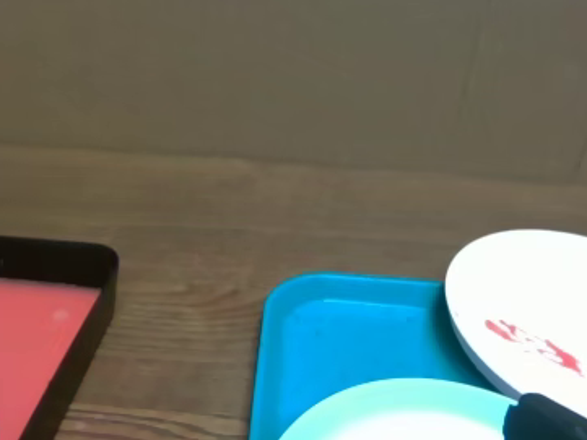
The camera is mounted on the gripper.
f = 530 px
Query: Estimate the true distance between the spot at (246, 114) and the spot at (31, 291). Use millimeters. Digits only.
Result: 324
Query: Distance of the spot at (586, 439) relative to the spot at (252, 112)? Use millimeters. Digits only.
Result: 553
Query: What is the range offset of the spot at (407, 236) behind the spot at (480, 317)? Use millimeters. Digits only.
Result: 124
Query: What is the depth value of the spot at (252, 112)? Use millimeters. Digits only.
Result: 601
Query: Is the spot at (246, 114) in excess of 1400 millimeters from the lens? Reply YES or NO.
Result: NO
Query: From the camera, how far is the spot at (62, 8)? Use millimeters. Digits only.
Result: 554
